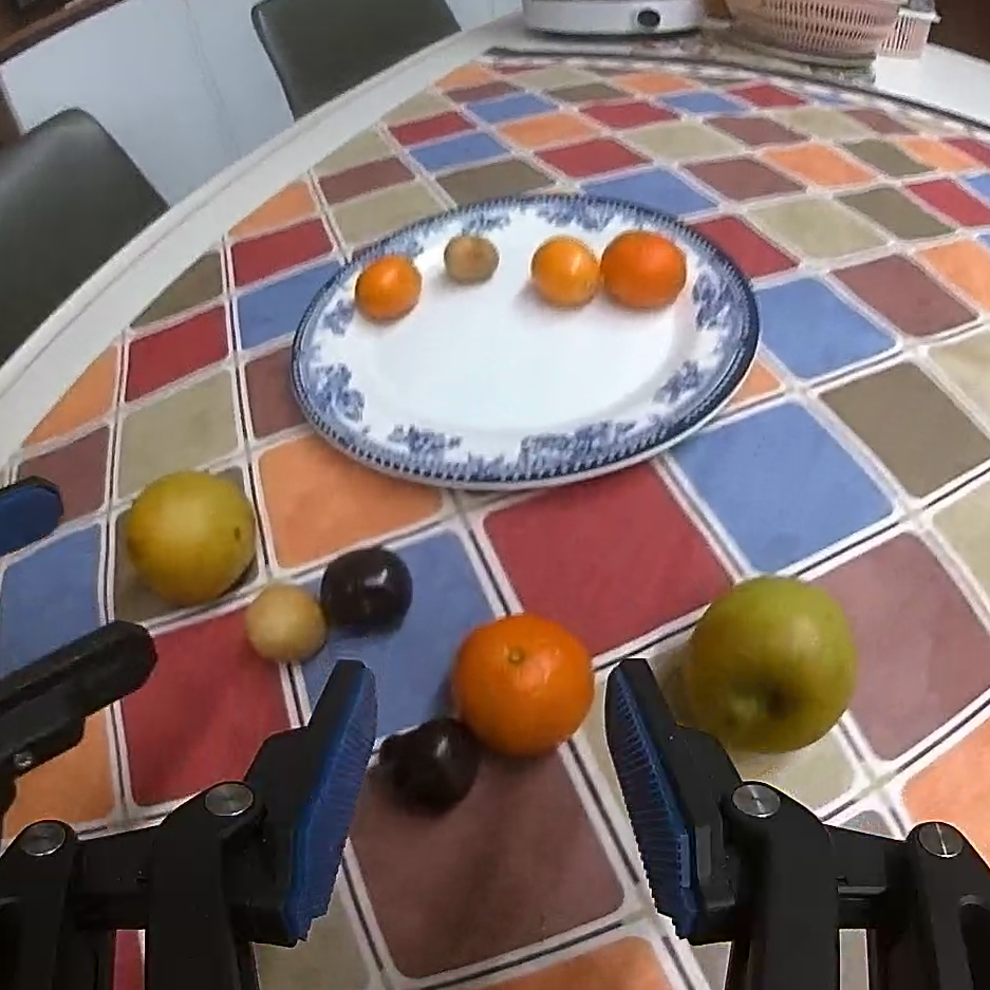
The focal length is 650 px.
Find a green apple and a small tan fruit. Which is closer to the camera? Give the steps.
Green apple: at (772, 662), depth ~ 14.7 cm
Small tan fruit: at (286, 622), depth ~ 19.9 cm
Comparison: 14.7 < 19.9
Closer: green apple
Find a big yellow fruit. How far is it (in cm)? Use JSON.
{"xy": [191, 536], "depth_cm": 20.5}
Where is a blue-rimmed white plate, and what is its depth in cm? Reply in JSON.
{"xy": [514, 377], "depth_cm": 27.9}
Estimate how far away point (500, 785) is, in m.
0.18
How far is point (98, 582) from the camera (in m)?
0.25
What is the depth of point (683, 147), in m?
0.42
